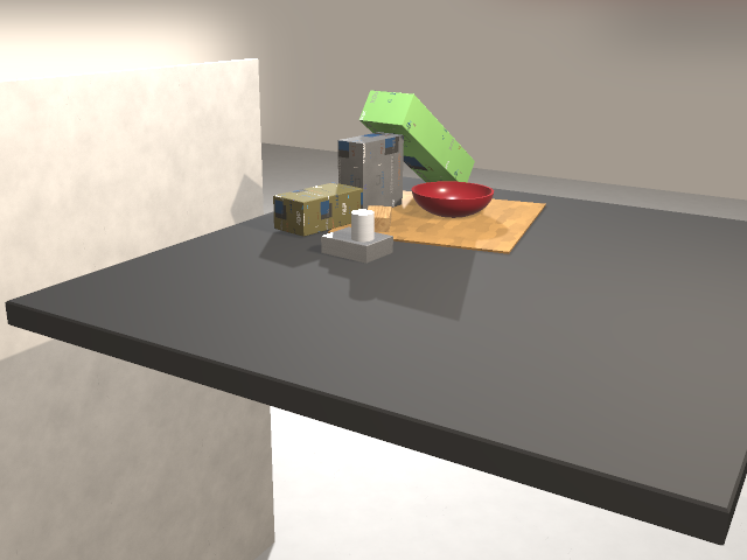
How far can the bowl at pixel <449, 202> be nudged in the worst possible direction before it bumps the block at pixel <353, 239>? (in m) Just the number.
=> 0.144
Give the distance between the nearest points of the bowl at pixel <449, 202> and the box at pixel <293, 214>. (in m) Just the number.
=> 0.076
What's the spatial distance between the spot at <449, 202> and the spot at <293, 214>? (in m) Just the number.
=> 0.215
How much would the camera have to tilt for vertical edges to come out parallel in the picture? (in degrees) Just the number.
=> 19
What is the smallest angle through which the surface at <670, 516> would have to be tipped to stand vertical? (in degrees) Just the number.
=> 0
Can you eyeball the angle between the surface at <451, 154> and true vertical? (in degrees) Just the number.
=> 0
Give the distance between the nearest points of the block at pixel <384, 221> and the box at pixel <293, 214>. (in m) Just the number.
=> 0.007
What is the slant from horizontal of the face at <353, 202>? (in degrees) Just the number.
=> 90
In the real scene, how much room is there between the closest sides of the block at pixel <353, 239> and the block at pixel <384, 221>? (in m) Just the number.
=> 0.048
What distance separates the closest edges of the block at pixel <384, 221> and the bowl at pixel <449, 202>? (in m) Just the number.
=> 0.040
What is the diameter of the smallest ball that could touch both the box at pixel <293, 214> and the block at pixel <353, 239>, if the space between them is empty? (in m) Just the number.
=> 0.054
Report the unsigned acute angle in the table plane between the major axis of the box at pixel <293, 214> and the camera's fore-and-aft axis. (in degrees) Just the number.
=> 41
